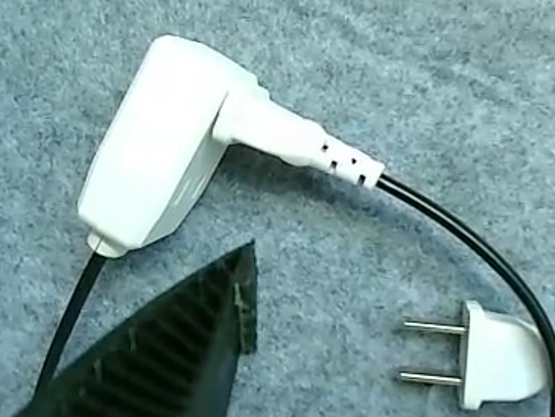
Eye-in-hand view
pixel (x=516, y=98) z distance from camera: 165mm.
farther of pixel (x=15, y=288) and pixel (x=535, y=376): Pixel (x=15, y=288).
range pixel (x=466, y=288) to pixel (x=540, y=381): 27mm.
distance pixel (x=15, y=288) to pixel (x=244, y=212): 71mm.
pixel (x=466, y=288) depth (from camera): 173mm.
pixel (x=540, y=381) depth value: 162mm.
